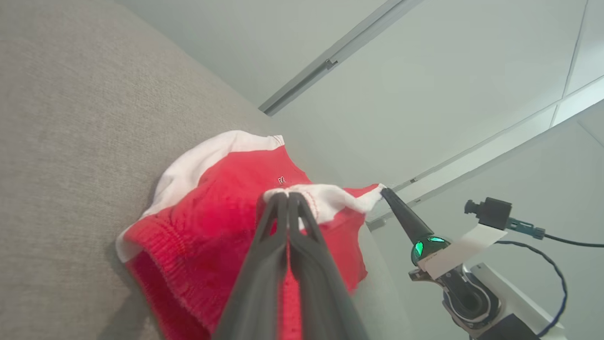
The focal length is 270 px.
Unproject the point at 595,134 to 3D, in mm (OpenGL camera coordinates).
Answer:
(1140, 140, -1048)

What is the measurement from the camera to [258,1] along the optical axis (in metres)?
0.577

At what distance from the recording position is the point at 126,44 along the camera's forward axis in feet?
0.840

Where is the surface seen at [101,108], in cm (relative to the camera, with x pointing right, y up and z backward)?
(-14.0, 4.3, -18.5)

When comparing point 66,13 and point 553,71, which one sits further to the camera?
point 553,71

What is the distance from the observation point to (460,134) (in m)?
1.232

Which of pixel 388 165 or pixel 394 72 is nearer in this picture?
pixel 394 72

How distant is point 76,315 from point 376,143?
3.553ft

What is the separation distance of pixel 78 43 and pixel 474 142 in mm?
1498

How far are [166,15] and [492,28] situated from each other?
0.886 meters

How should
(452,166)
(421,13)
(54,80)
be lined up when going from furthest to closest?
(452,166) → (421,13) → (54,80)

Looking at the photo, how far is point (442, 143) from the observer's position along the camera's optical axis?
1.248 m

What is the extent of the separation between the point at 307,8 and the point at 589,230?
1.223 meters

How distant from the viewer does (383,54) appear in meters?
0.793

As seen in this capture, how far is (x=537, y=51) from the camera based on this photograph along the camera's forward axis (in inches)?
37.47

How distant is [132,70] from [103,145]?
0.348 feet

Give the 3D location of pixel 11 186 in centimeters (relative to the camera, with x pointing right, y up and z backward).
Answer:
(-13.2, -0.7, -11.4)

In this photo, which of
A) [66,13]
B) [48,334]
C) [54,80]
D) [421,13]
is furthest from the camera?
[421,13]

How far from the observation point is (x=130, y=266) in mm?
139

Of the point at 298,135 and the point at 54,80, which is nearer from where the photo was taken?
the point at 54,80

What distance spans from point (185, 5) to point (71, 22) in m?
0.387

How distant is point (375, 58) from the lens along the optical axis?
794 millimetres

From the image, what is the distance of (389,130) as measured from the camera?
1065 millimetres
